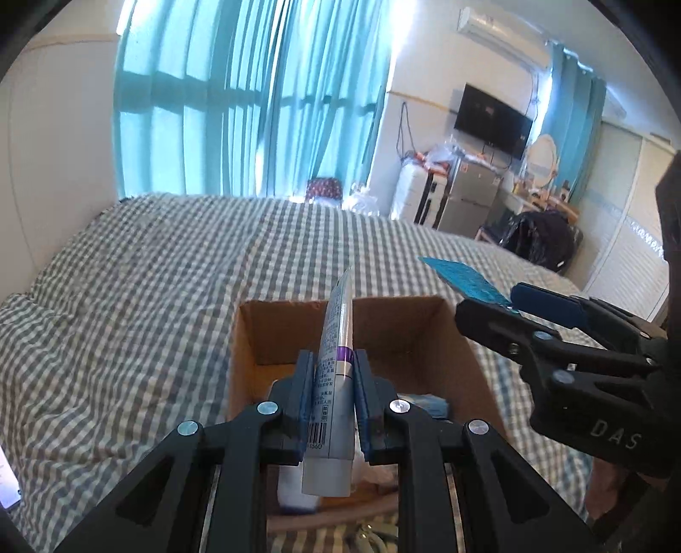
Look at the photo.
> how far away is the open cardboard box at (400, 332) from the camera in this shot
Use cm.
29.5 centimetres
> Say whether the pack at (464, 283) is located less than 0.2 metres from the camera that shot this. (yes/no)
yes
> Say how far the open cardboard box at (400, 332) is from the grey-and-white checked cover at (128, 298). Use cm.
39.2 centimetres
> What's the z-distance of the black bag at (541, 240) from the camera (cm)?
101.5 centimetres
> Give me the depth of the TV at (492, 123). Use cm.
149.1 centimetres
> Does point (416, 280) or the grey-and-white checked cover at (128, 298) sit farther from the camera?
point (416, 280)
